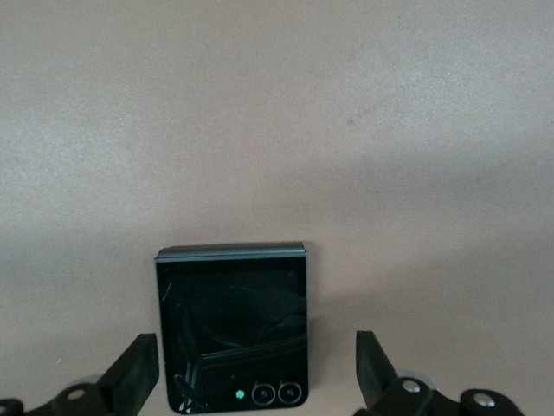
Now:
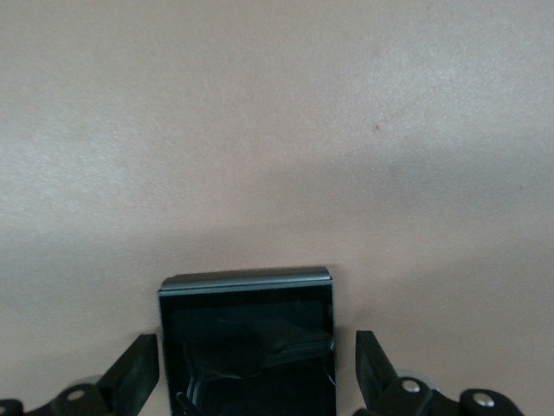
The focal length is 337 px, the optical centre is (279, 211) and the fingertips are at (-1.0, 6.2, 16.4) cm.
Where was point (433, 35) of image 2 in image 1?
[403, 41]
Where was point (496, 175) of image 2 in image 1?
[456, 166]
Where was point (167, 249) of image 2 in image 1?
[164, 223]
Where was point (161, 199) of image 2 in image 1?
[160, 179]
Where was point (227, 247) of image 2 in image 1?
[217, 223]
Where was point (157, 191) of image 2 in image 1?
[157, 171]
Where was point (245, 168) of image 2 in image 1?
[234, 154]
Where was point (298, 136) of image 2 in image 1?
[281, 127]
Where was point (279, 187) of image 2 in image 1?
[264, 171]
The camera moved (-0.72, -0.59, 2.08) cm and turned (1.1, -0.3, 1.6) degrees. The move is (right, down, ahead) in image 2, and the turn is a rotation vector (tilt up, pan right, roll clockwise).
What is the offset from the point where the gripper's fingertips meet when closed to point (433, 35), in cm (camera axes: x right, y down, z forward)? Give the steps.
Match in image 1: (403, 41)
Lens distortion: small
Corrected for the turn = (403, 41) rotated by (-1.1, 0.3, -1.6) degrees = (399, 45)
Parallax in x = 399 - 433 = -34 px
Pixels from centre = 399 - 279 = 120 px
Depth = (focal length * move right - pixels from centre * move ahead) / parallax = (337 * (-0.72) - 120 * 2.08) / (-34) = (-242.64 - 249.6) / (-34) = -492.24 / (-34) = 14.5 cm
Right of the camera = (x - centre x) * depth / focal length = (433 - 279) * 14.5 / 337 = 6.6 cm
Down from the camera = (y - centre y) * depth / focal length = (35 - 211) * 14.5 / 337 = -7.6 cm
Offset = (right, down, depth) - fingertips = (6.6, -7.6, 14.5) - (-1.0, 6.2, 16.4) = (7.6, -13.8, -1.9) cm
Between the fingers? no
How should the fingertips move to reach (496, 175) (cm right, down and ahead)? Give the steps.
Match in image 1: (456, 166)
Lens distortion: small
Corrected for the turn = (456, 166) rotated by (-1.1, 0.3, -1.6) degrees = (457, 168)
Parallax in x = 457 - 496 = -39 px
Pixels from centre = 457 - 279 = 178 px
Depth = (focal length * move right - pixels from centre * move ahead) / parallax = (337 * (-0.72) - 178 * 2.08) / (-39) = (-242.64 - 370.24) / (-39) = -612.88 / (-39) = 15.7 cm
Right of the camera = (x - centre x) * depth / focal length = (496 - 279) * 15.7 / 337 = 10.1 cm
Down from the camera = (y - centre y) * depth / focal length = (175 - 211) * 15.7 / 337 = -1.7 cm
Offset = (right, down, depth) - fingertips = (10.1, -1.7, 15.7) - (-1.0, 6.2, 16.4) = (11.1, -7.9, -0.7) cm
Between the fingers? no
